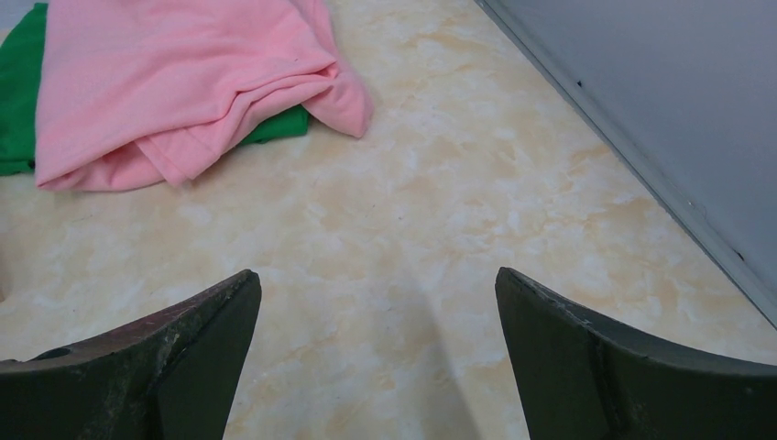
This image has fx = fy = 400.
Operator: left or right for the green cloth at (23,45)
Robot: Left
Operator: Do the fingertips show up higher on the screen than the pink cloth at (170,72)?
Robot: No
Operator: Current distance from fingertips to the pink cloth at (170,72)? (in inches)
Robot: 9.3 inches
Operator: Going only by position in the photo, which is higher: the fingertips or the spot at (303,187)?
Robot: The spot at (303,187)
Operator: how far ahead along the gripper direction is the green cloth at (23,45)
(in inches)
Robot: 9.7 inches
